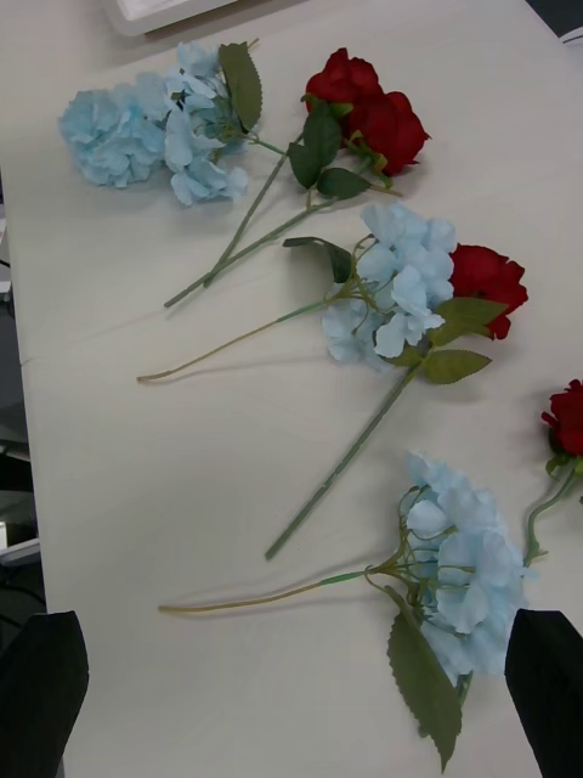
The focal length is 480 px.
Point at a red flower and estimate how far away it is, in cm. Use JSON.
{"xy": [339, 79], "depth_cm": 51.8}
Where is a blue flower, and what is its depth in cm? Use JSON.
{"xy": [106, 139], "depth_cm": 54.4}
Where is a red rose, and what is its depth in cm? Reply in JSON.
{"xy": [473, 271], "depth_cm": 41.1}
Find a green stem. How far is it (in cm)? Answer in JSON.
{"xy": [388, 404], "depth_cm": 44.1}
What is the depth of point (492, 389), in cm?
43.4
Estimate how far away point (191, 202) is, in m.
0.54
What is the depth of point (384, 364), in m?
0.46
